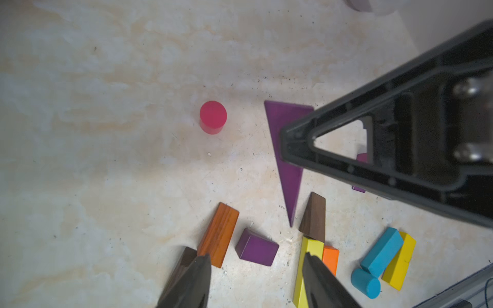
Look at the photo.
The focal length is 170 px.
Input: What lateral offset separates the pink cylinder located at (213, 117) from the gripper's fingertips?
Output: left 4 centimeters
Input: Does the TCP fall short of the pink cylinder located at (213, 117) after 30 centimeters along its heading? Reply YES or NO.
Output: NO
